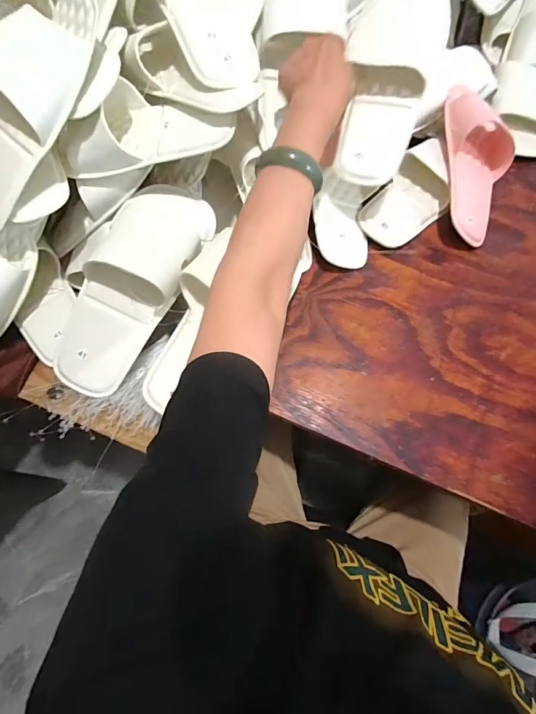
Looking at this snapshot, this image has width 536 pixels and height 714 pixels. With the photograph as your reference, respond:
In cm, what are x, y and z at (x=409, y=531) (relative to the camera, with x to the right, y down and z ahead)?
(21.0, 25.9, 56.8)

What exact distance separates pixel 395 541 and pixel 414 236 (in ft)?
1.451

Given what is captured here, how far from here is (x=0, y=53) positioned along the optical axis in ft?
1.221

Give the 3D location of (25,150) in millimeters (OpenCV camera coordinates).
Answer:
(-255, -218, 404)

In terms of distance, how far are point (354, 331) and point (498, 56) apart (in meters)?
0.566

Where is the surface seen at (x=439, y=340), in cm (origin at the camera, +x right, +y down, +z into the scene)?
(21.3, -2.1, 47.8)

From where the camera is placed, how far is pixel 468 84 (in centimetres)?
57.9

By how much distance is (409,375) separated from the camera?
46.0cm

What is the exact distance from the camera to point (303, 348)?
47.6cm

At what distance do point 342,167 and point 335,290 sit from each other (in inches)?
5.74

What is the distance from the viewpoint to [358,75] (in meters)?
0.462

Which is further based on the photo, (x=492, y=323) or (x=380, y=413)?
(x=492, y=323)

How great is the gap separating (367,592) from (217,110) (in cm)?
48.9

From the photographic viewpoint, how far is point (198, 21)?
414mm

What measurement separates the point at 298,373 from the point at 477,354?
0.223 metres

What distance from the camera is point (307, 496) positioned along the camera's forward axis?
1219 millimetres

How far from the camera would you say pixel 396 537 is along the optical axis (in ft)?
1.887

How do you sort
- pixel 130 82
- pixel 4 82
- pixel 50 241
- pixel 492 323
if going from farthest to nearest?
pixel 50 241 > pixel 492 323 > pixel 130 82 > pixel 4 82

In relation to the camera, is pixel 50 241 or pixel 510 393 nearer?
pixel 510 393

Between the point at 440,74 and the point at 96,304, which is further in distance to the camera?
the point at 440,74

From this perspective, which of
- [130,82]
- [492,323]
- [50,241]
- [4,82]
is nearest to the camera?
[4,82]

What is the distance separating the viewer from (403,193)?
54.4 centimetres

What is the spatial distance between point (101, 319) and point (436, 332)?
416 mm
